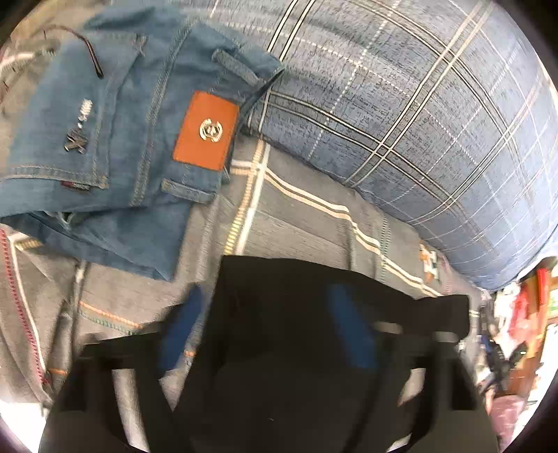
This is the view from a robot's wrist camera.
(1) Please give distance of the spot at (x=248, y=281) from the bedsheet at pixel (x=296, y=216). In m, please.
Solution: 0.11 m
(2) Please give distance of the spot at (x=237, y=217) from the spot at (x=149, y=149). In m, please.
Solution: 0.12 m
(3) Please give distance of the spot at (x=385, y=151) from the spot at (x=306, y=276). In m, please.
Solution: 0.16 m
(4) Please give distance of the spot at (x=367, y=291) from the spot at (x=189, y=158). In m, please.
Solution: 0.24 m
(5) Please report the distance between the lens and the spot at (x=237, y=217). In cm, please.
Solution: 24 cm
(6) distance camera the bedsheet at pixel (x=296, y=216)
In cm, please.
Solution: 26 cm
